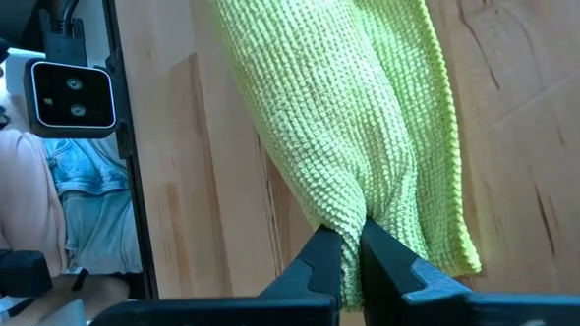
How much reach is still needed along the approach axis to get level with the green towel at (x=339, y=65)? Approximately 18 millimetres.
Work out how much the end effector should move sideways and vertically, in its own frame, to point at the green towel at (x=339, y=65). Left: 4 millimetres, up: 54 millimetres.
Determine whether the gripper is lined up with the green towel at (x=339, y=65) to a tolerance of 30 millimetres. No
